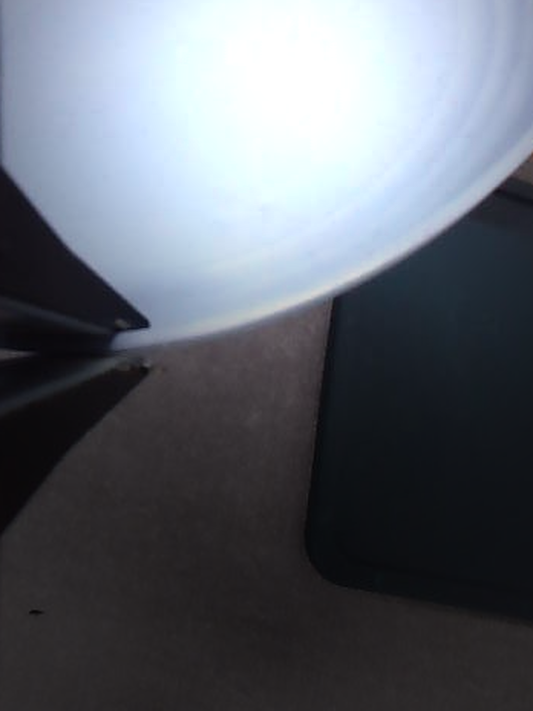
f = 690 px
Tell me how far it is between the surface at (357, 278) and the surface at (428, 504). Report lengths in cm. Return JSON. {"result_cm": 28.1}
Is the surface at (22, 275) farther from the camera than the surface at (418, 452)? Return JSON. {"result": false}
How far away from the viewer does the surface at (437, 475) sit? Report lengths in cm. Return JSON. {"result_cm": 38.2}
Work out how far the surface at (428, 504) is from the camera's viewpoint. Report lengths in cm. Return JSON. {"result_cm": 37.6}
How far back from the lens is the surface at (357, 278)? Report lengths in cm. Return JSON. {"result_cm": 12.1}
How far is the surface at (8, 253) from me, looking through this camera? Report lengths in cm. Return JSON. {"result_cm": 8.1}
